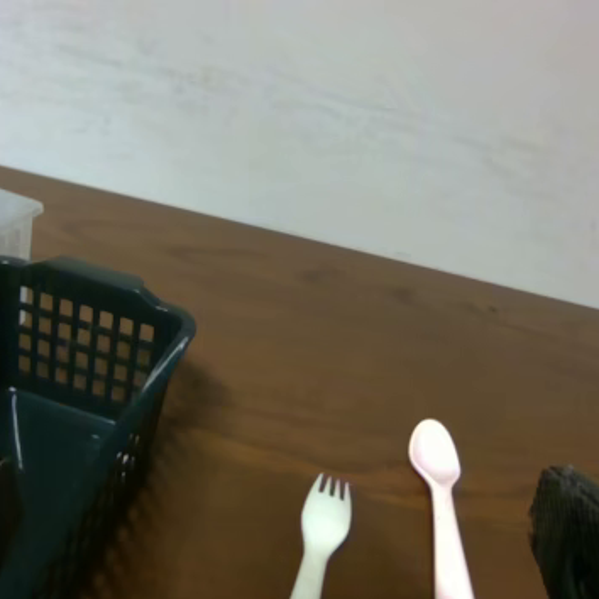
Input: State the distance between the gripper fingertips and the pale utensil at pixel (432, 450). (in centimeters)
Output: 28.3
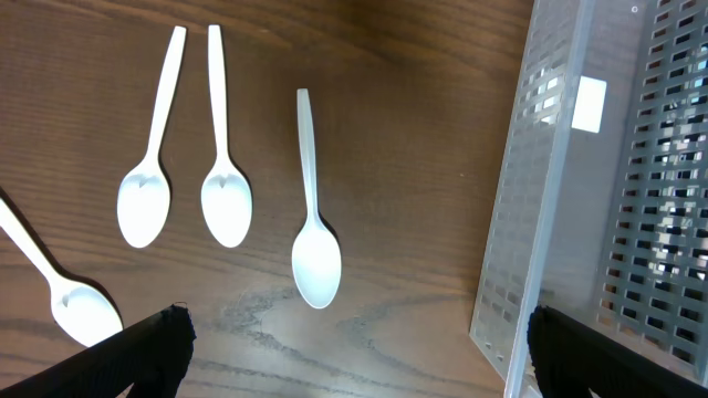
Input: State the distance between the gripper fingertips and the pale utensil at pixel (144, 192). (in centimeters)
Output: 23.8
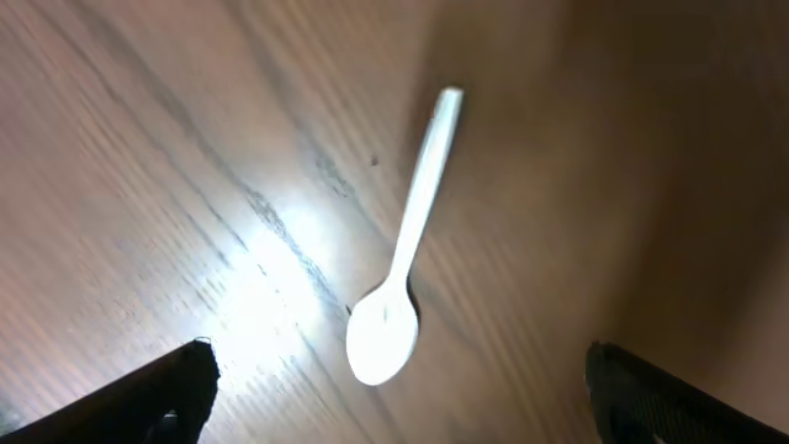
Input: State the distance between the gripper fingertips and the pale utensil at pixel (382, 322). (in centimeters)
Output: 12.8
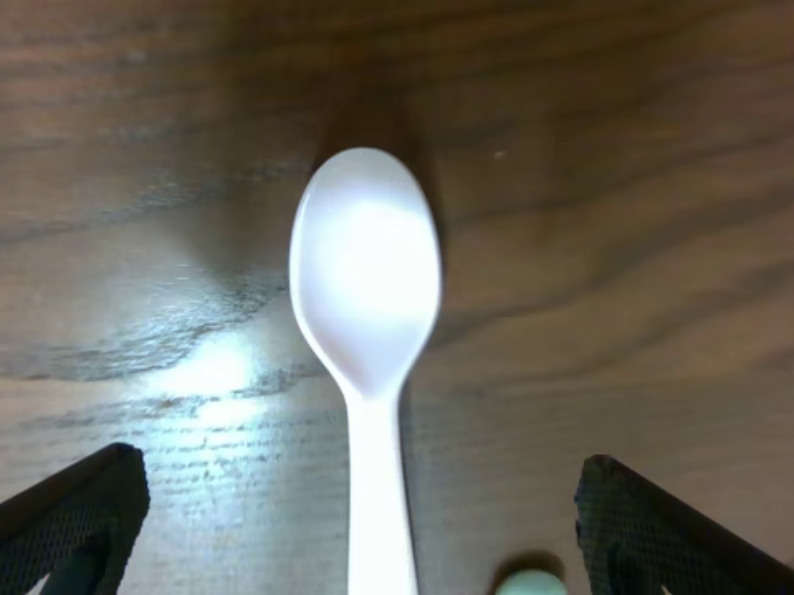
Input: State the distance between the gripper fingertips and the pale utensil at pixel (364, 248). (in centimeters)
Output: 4.9
